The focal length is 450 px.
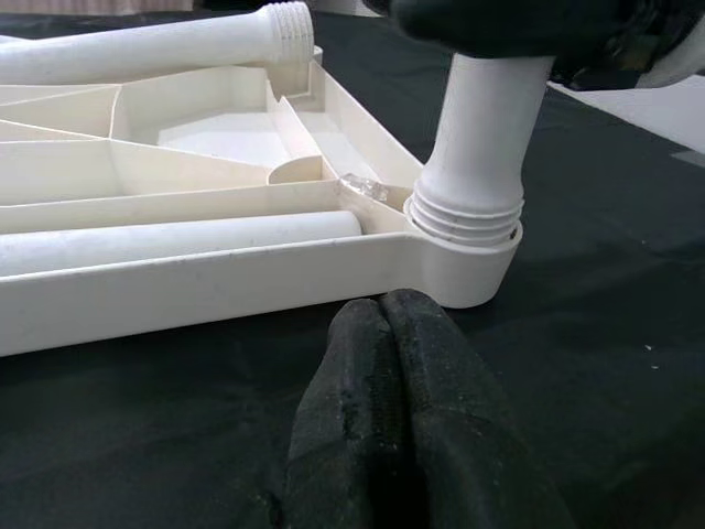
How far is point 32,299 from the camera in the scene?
0.163 meters

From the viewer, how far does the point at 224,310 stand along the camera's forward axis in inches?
7.61

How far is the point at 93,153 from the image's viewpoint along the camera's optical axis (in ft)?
0.815

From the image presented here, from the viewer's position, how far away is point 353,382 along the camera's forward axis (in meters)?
0.066

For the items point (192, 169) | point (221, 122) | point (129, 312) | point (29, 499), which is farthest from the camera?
point (221, 122)

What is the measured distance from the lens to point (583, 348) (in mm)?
210

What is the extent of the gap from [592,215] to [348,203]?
0.619 ft

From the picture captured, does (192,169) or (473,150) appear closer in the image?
(473,150)

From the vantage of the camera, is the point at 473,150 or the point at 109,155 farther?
the point at 109,155

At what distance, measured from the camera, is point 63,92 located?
0.322 meters

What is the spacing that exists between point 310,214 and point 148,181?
3.93 inches

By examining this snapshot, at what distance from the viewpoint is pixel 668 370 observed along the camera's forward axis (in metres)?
0.205

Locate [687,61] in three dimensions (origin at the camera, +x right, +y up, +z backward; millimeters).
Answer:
(115, 69, -152)

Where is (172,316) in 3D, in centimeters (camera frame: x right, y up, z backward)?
(-7.3, -2.2, -18.7)

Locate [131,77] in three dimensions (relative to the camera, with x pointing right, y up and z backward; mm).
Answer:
(-173, 148, -358)

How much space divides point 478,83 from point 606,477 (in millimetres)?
152

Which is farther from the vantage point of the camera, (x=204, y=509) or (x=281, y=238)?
(x=281, y=238)

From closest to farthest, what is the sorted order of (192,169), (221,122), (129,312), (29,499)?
(29,499), (129,312), (192,169), (221,122)

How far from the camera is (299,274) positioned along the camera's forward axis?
0.635ft

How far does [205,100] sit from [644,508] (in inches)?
15.18

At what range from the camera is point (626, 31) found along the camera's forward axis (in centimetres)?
14.7

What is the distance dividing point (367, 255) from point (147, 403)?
0.105 metres

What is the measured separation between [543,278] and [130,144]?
239 millimetres
